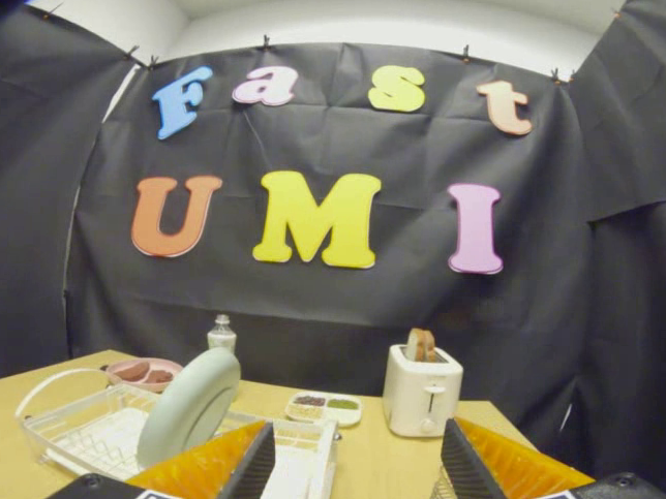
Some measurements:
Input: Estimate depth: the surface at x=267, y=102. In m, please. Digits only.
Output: 0.99
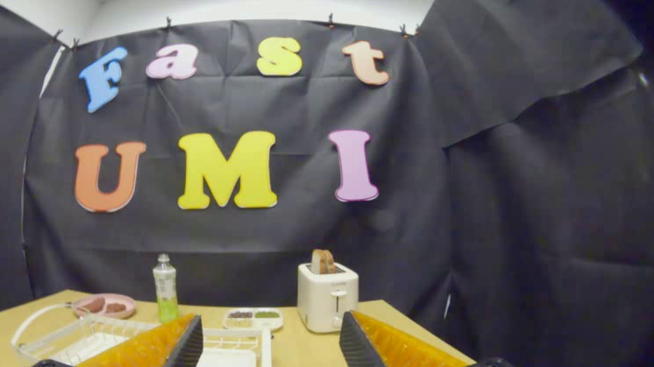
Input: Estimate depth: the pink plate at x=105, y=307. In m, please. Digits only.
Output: 0.53
